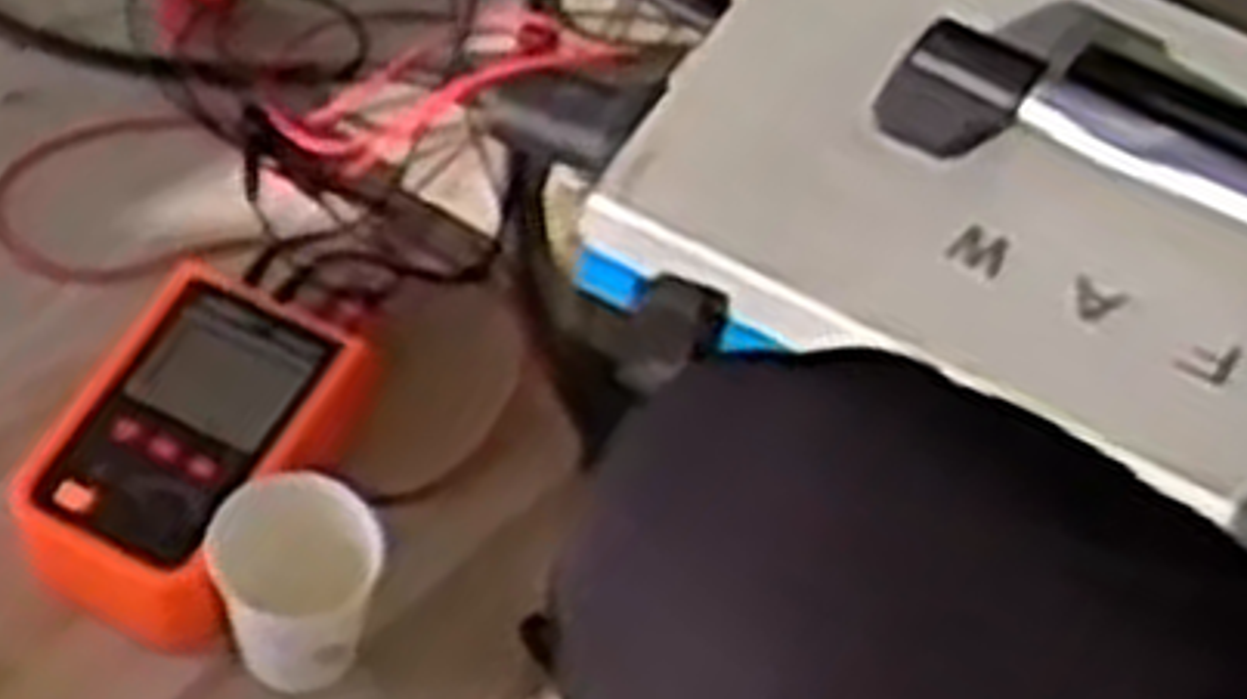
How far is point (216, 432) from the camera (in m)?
1.082
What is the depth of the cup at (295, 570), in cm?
107.6
